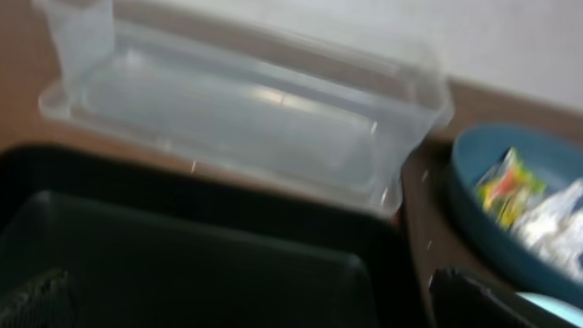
I need to know whether the bowl at (557, 161) is less than 8 inches from the hand's fingertips.
a) No
b) Yes
a) No

Left of the end effector or right of it, where's the black tray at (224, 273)?
a) right
b) left
b) left

how far is the black tray in front of gripper along the direction its pointing
a) 4.7 inches
b) 8.7 inches
a) 4.7 inches

